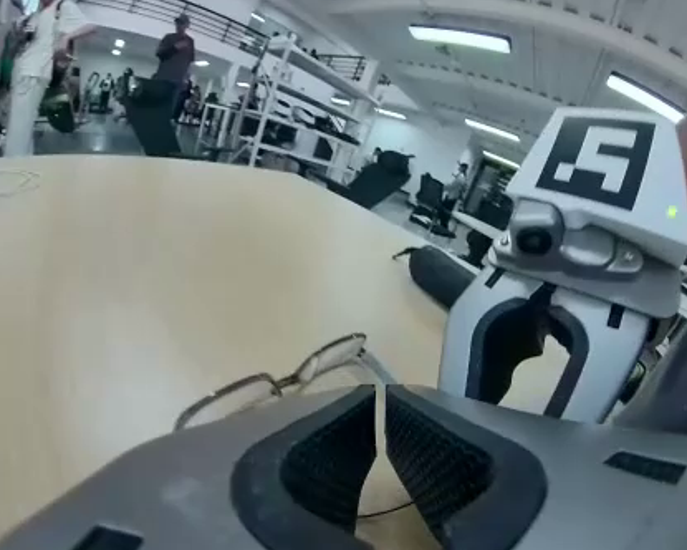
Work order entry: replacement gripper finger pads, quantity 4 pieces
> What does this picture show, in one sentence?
It shows a gripper's view of a pair of eyeglasses on a light-coloured table, with a second gripper device to the right and a busy indoor hall behind.
> Work out how far the lenses at (280, 380) is from the surface at (312, 70). Answer in feet.
13.0
> In terms of depth, which comes first from the camera: the surface at (580, 146) or the surface at (366, 40)?
surface at (580, 146)
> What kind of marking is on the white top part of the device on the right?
It has a square black and white fiducial-style marker.
> Give me the range from the camera to the surface at (259, 143). Answer in feet.
9.1
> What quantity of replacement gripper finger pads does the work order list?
4 pieces
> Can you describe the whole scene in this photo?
A pale wooden-looking table holds a pair of eyeglasses and a dark, elongated case-like object, with gripper jaws in the foreground and another grey and white gripper device on the right. Behind the table is a large, bright indoor space with people, white shelving, chairs and an upper level with railings. Long light fixtures hang on the white ceiling.
> Is it the case that the lenses at (280, 380) lies farther from the camera than the surface at (312, 70)?
no
